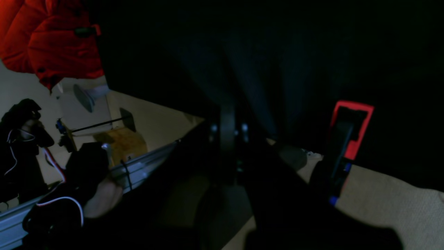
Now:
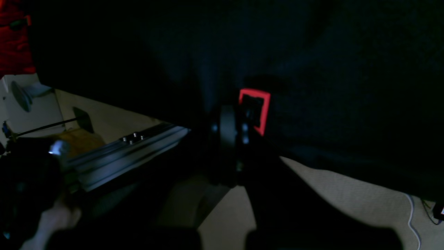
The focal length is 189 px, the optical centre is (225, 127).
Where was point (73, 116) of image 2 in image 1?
[119, 116]
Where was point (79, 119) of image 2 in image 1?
[124, 119]
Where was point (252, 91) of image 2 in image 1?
[352, 103]
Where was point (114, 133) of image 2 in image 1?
[154, 132]
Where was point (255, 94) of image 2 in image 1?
[355, 107]
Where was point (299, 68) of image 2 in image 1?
[416, 82]
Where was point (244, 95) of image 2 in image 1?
[340, 107]
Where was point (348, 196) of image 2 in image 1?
[404, 214]
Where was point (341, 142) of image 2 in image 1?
out of view
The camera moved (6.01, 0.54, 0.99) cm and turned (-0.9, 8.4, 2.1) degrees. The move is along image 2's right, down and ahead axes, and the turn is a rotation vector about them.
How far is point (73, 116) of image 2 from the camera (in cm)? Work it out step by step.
In image 1: (119, 116)
Lens distortion: small
With the camera's turn undone = (119, 116) rotated by (0.9, -8.4, -2.1) degrees = (78, 117)
Parallax in x = 78 - 73 = 5 px, too small to triangulate
Estimated depth ≈ 206.5 cm
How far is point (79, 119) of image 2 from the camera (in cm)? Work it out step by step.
In image 1: (124, 119)
Lens distortion: small
With the camera's turn undone = (124, 119) rotated by (0.9, -8.4, -2.1) degrees = (85, 120)
Parallax in x = 85 - 79 = 6 px, too small to triangulate
Estimated depth ≈ 192.7 cm
